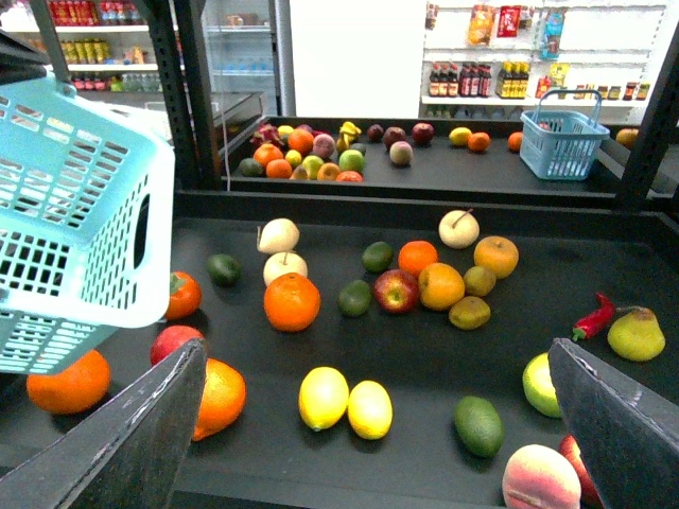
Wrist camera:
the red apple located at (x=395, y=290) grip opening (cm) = 7.8
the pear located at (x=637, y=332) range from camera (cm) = 62.4
